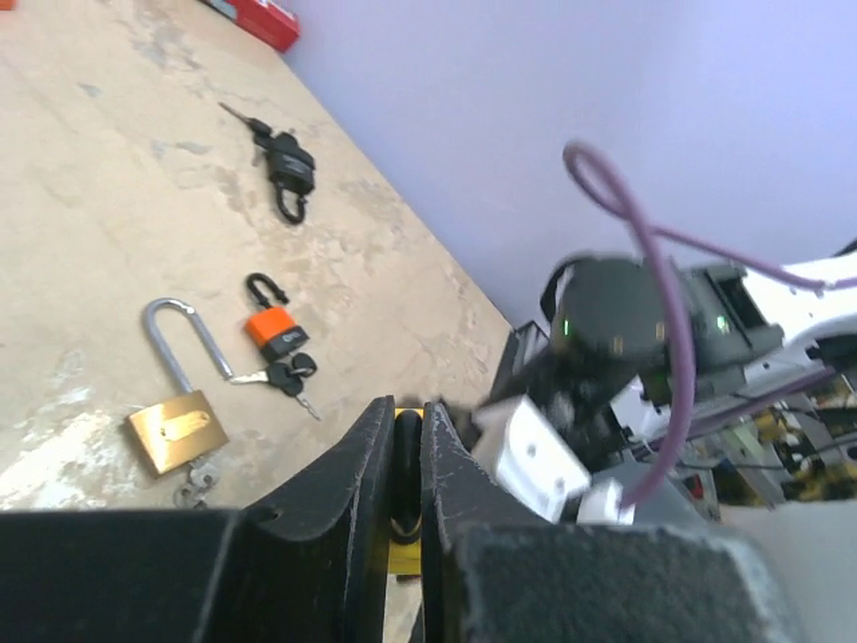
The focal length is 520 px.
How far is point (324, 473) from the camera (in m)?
0.091
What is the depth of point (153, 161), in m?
0.478
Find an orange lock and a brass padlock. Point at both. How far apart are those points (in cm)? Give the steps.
Orange lock: pixel (272, 328), depth ≈ 45.6 cm
Brass padlock: pixel (177, 429), depth ≈ 35.5 cm
Gap in the image plane ≈ 7.6 cm
Depth gap = 45.6 - 35.5 = 10.1 cm
Straight-line distance = √(gap in the image plane² + depth gap²) = √(7.6² + 10.1²) = 12.6 cm
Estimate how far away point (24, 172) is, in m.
0.383
